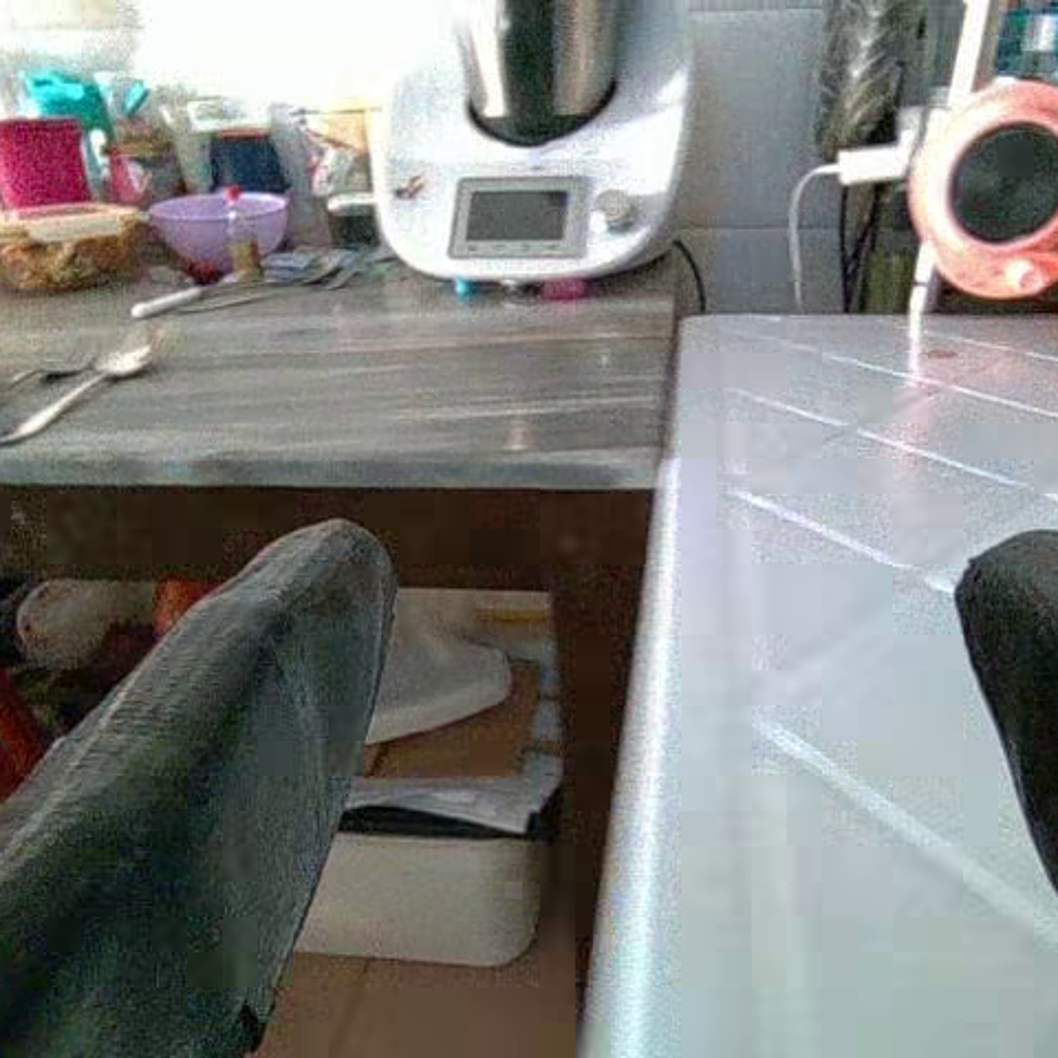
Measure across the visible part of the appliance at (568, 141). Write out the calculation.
Physical size ~ 28.9 cm
Edges: (373, 141), (684, 141)
Size in the image = 684 - 373 = 311 px
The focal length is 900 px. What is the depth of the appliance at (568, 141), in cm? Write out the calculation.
Distance = focal length * physical size / size in the image = 900 * 28.9 / 311 = 83.6 cm
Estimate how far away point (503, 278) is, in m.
0.772
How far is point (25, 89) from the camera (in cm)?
99.6
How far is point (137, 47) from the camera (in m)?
0.998
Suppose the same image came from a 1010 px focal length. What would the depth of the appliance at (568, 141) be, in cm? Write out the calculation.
Distance = focal length * physical size / size in the image = 1010 * 28.9 / 311 = 93.9 cm
